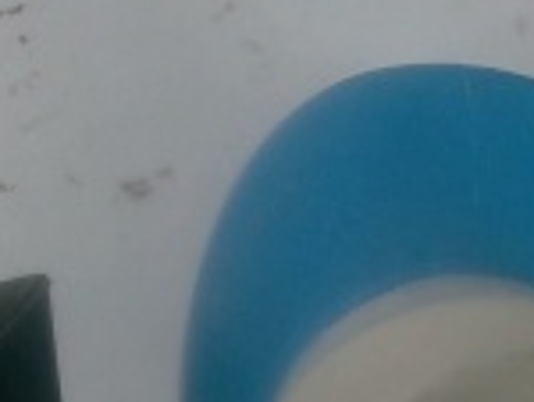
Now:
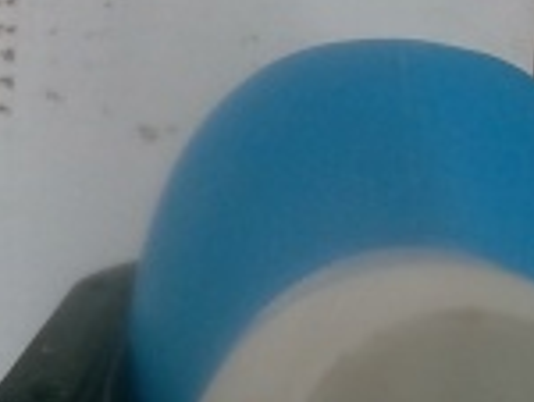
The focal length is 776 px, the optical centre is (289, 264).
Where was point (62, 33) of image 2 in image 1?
out of view
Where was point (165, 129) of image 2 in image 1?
[156, 176]
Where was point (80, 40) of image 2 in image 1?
[4, 102]
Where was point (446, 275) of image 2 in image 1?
moved
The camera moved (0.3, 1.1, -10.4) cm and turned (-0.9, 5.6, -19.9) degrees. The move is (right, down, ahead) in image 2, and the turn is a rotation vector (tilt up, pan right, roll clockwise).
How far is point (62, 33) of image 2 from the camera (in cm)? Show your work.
In image 1: out of view, so can't triangulate
Estimated depth: about 33.1 cm
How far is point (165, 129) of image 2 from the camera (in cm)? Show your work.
In image 1: (156, 176)
Lens distortion: small
Without the rotation = (156, 176) rotated by (0.9, -5.6, 19.9) degrees = (119, 108)
Disparity in x = 119 - 165 = -46 px
Pixels from centre = 119 - 289 = -170 px
Depth = (focal length * move right - pixels from centre * move ahead) / disparity = (776 * 0.3 - (-170) * (-10.4)) / (-46) = (232.8 - 1768) / (-46) = -1535.2 / (-46) = 33.4 cm
